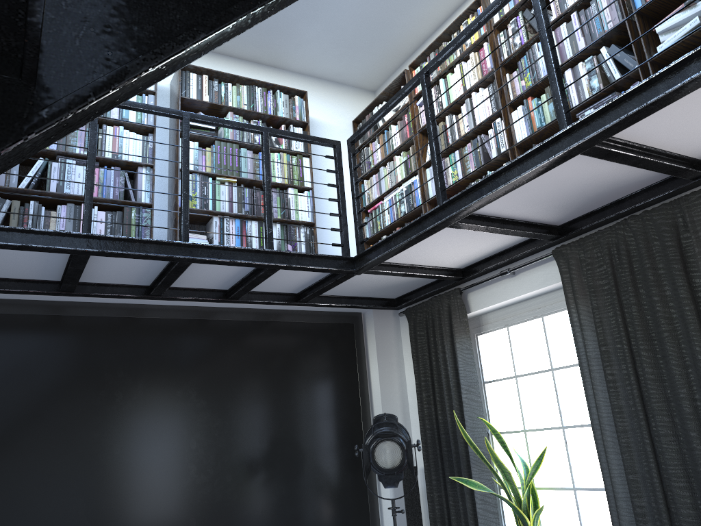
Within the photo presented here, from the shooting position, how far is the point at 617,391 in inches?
120

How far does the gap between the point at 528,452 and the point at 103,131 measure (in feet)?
11.3

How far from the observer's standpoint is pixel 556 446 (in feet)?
12.1

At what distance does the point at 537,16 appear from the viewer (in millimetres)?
2652

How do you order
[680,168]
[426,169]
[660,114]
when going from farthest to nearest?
1. [426,169]
2. [680,168]
3. [660,114]

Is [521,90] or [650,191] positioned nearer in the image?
[650,191]

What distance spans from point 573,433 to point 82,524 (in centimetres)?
295

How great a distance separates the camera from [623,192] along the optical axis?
123 inches

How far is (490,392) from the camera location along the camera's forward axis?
4.22 metres

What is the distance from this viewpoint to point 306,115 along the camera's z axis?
4891mm

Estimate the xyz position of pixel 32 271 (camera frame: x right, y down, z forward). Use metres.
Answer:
(-1.86, 0.19, 3.55)

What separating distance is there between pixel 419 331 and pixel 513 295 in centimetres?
91

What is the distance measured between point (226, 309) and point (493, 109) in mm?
2331

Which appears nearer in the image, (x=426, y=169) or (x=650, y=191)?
(x=650, y=191)

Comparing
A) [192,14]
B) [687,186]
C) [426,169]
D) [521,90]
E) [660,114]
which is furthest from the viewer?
[426,169]

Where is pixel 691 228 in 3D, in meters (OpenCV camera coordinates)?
(1.58, -0.05, 2.80)

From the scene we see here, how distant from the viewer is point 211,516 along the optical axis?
3.94 m

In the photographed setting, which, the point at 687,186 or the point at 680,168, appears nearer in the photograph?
the point at 680,168

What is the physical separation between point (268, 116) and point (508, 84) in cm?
186

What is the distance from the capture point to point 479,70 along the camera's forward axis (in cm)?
400

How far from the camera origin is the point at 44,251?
302 cm

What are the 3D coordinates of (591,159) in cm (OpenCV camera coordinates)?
(107, -35, 269)

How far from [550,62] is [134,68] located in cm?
239
